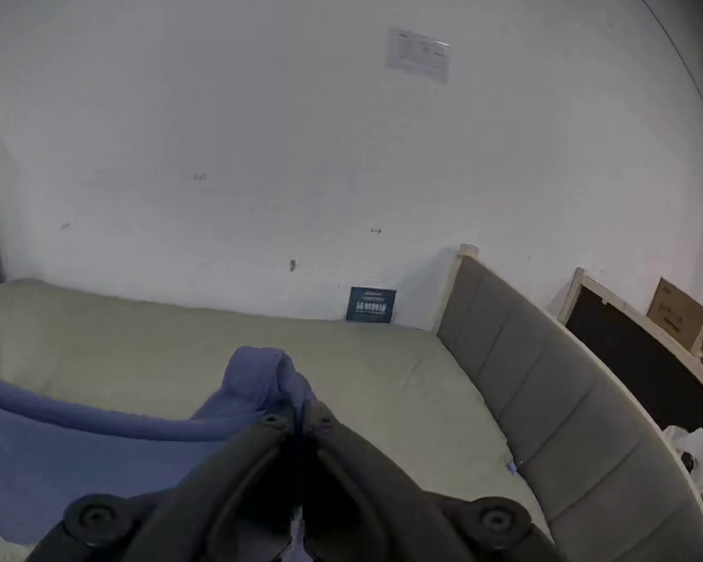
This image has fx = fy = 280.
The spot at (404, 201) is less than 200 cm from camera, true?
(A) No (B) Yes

(B) Yes

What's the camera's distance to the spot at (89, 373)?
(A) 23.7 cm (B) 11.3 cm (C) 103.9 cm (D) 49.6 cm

(D) 49.6 cm

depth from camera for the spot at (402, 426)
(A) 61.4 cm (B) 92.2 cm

(A) 61.4 cm

